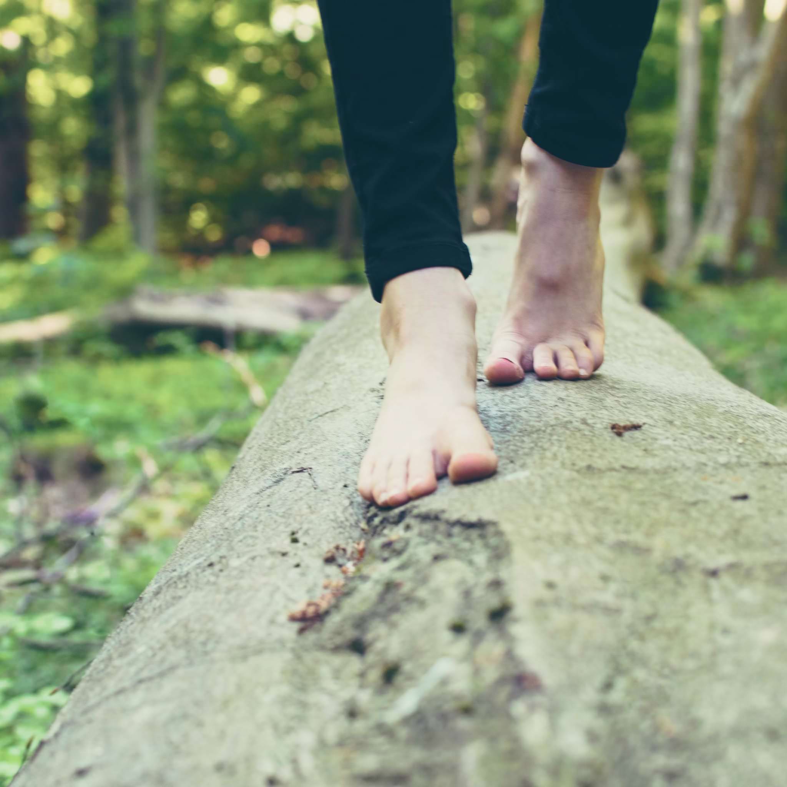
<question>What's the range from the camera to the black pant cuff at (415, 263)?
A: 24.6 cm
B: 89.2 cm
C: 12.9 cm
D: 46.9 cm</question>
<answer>B</answer>
